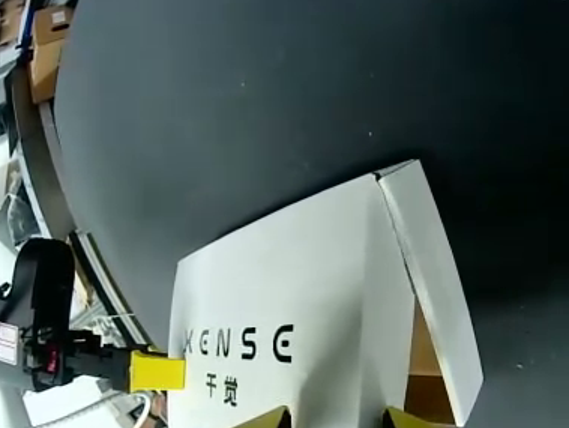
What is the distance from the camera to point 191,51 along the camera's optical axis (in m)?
0.21

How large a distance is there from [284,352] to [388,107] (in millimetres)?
123

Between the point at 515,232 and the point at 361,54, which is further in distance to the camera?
the point at 361,54

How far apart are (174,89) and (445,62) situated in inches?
8.16

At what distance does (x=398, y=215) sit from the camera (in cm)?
12.0

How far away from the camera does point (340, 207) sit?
127 millimetres

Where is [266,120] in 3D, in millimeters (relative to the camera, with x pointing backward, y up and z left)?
(-192, 58, 12)

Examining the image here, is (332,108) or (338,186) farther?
(332,108)

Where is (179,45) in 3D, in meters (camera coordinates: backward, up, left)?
(-0.221, 0.140, 0.087)

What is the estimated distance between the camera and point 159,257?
0.39 m

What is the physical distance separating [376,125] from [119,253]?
1.741 ft

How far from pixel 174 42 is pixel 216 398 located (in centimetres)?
26.8

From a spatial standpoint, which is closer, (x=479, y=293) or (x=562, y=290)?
(x=562, y=290)

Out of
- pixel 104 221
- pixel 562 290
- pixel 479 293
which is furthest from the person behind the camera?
pixel 104 221

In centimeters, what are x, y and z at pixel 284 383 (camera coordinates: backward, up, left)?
(-12.4, -7.4, 0.2)

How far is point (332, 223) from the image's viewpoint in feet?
0.42

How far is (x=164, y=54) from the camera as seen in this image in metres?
0.24

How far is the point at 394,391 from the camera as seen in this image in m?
0.10

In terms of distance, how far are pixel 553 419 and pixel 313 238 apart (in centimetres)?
19.6

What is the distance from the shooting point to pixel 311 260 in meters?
0.13

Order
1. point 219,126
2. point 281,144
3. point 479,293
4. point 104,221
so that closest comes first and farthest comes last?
point 479,293, point 281,144, point 219,126, point 104,221

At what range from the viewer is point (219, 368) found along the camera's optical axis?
0.586ft

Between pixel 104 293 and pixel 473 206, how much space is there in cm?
140.3
